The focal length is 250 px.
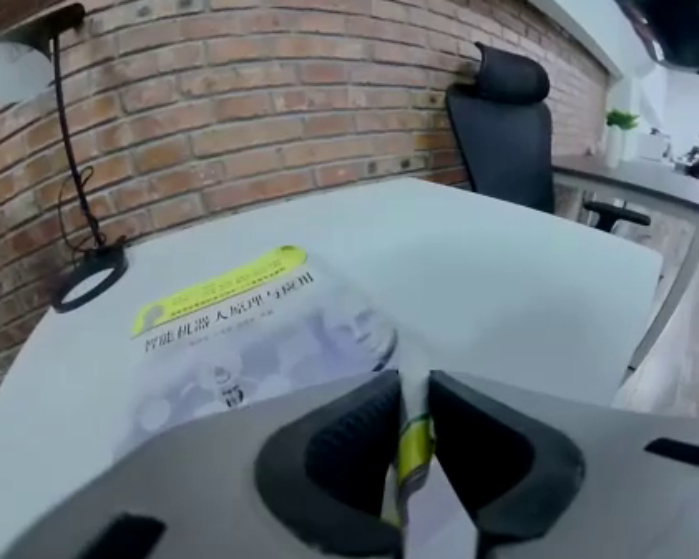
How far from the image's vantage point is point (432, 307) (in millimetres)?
196

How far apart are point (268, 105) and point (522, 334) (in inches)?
23.45

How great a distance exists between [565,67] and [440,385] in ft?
5.24

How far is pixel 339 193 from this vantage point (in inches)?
22.53

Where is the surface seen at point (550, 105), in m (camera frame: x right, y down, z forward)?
(0.903, -0.818, 0.747)

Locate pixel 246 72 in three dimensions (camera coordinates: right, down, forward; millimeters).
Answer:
(-235, -409, 412)

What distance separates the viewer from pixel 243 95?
0.43m

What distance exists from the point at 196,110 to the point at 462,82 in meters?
0.73

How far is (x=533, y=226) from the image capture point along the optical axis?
0.936 feet

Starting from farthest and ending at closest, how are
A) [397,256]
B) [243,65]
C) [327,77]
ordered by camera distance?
[327,77] → [243,65] → [397,256]

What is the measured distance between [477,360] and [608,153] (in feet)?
4.33

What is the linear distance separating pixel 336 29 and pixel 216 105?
31.5cm

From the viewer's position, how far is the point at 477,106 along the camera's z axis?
1.770 ft

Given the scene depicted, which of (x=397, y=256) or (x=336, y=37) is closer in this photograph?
(x=397, y=256)

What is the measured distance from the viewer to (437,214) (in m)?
0.37

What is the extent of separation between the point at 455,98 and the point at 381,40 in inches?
9.82

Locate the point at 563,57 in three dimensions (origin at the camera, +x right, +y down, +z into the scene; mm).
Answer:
(990, -1098, 639)

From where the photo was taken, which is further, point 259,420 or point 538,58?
point 538,58

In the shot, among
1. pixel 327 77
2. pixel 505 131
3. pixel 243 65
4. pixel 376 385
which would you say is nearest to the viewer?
pixel 376 385

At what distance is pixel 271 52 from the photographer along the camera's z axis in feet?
1.33

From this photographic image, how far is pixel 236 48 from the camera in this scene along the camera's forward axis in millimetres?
380

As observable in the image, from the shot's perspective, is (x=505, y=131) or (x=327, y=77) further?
(x=505, y=131)

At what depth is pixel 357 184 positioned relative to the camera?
2.055 ft
